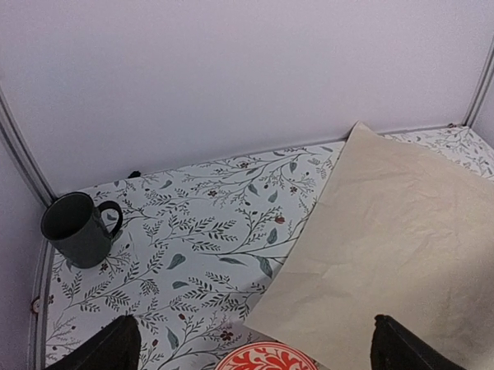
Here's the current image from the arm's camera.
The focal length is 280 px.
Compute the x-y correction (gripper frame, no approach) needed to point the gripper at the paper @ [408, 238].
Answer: right 25.6 cm, then down 15.9 cm
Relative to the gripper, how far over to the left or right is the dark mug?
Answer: left 28.6 cm
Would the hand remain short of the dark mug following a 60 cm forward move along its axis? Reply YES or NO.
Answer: NO
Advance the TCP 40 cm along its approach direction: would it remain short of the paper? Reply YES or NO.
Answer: NO
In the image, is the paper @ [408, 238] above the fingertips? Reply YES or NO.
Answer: YES
